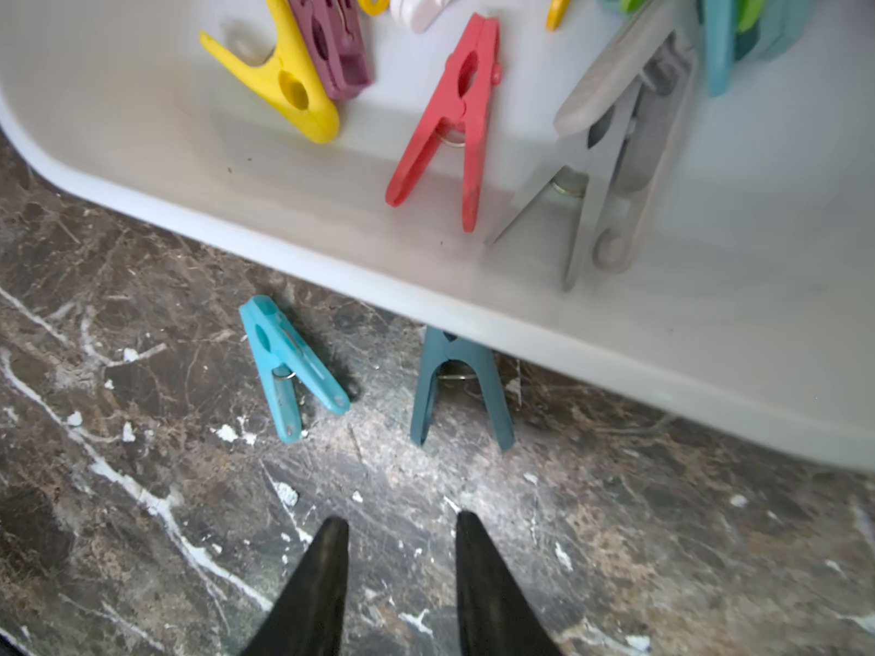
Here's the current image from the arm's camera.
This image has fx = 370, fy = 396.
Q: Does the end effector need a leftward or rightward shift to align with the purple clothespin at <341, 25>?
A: Left
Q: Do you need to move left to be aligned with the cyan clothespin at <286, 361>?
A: Yes
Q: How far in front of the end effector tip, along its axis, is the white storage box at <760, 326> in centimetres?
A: Approx. 2.2 cm
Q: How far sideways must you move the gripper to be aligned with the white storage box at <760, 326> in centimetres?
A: Right 9.2 cm
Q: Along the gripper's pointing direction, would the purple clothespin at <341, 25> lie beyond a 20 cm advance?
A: No
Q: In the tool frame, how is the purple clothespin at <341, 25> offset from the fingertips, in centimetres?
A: Left 2.0 cm / up 11.5 cm / forward 8.1 cm
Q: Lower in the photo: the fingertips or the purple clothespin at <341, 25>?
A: The fingertips
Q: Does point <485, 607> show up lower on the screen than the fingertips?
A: Yes
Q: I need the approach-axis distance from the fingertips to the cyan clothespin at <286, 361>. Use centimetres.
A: Approx. 5.8 cm
